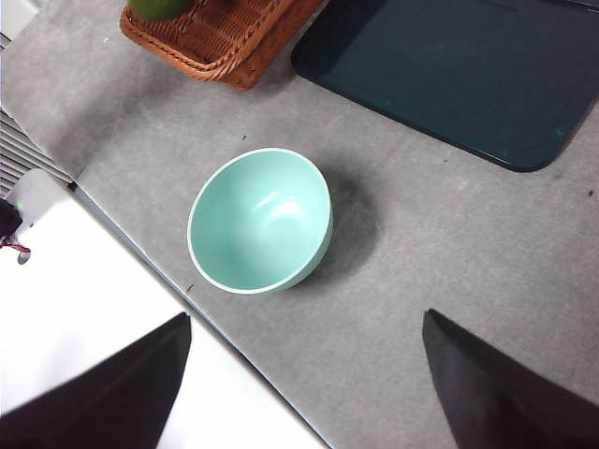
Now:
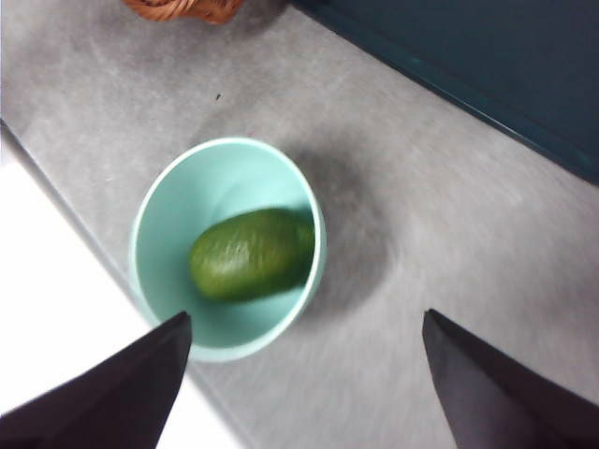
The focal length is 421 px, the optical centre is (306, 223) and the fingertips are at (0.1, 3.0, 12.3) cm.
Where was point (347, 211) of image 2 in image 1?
[345, 205]
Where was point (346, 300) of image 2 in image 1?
[348, 266]
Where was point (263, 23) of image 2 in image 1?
[278, 87]
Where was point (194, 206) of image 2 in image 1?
[230, 211]
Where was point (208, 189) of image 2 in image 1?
[240, 196]
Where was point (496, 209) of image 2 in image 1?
[449, 192]
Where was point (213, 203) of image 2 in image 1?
[244, 208]
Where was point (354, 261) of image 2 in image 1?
[352, 238]
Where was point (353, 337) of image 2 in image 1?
[354, 291]
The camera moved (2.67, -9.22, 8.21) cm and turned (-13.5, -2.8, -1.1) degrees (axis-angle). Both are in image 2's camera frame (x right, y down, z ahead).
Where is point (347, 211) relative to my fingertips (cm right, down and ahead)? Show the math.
Same point in image 1: (345, 205)
Lens distortion: small
Corrected for the turn = (345, 205) rotated by (13.5, 2.8, 1.1) degrees = (369, 103)
Parallax in y = 103 − 211 = -108 px
Pixels from centre = 103 − 223 = -120 px
Depth = (focal length × move down − pixels from centre × move ahead) / parallax = (421 × (-9.22) − (-120) × 8.21) / (-108) = (-3881.62 − (-985.2)) / (-108) = -2896.42 / (-108) = 26.8 cm
Right of the camera = (x − centre x) × depth / focal length = (347 − 306) × 26.8 / 421 = 2.6 cm
Down from the camera = (y − centre y) × depth / focal length = (211 − 223) × 26.8 / 421 = -0.8 cm
Offset = (right, down, depth) − fingertips = (2.6, -0.8, 26.8) − (0.1, 3.0, 12.3) = (2.5, -3.8, 14.5) cm
Between the fingers? no
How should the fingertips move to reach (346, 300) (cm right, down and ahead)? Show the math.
Same point in image 1: (348, 266)
Lens distortion: small
Corrected for the turn = (348, 266) rotated by (13.5, 2.8, 1.1) degrees = (369, 167)
Parallax in y = 167 − 300 = -133 px
Pixels from centre = 167 − 223 = -56 px
Depth = (focal length × move down − pixels from centre × move ahead) / parallax = (421 × (-9.22) − (-56) × 8.21) / (-133) = (-3881.62 − (-459.76)) / (-133) = -3421.86 / (-133) = 25.7 cm
Right of the camera = (x − centre x) × depth / focal length = (346 − 306) × 25.7 / 421 = 2.4 cm
Down from the camera = (y − centre y) × depth / focal length = (300 − 223) × 25.7 / 421 = 4.7 cm
Offset = (right, down, depth) − fingertips = (2.4, 4.7, 25.7) − (0.1, 3.0, 12.3) = (2.3, 1.7, 13.4) cm
Between the fingers? no
